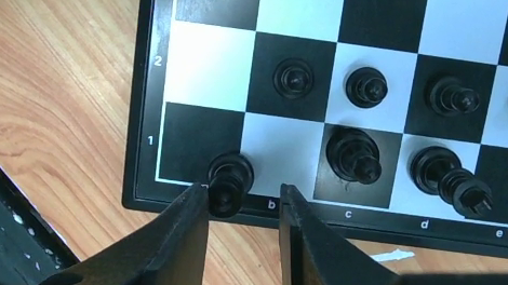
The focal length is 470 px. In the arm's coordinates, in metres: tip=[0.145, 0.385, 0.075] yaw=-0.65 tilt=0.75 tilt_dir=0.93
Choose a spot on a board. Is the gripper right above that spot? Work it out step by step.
Board: at (151, 41)
Spot straight below the gripper: (246, 180)
Offset right in the image ≈ -0.037 m
Offset up in the image ≈ 0.052 m
Image right, in the arm's axes = (cos(yaw), sin(yaw)) = (cos(-0.65), sin(-0.65)) = (0.796, -0.605)
Image up, in the arm's axes = (-sin(yaw), cos(yaw)) = (0.605, 0.796)
Move = offset right × image right + offset up × image up = -0.037 × (0.796, -0.605) + 0.052 × (0.605, 0.796) = (0.002, 0.064) m
Target = tip + move = (0.145, 0.385) + (0.002, 0.064) = (0.147, 0.449) m
Length of the move = √(0.002² + 0.064²) = 0.064 m
Lined up (within 0.02 m)? 0.064 ≥ 0.02, so no
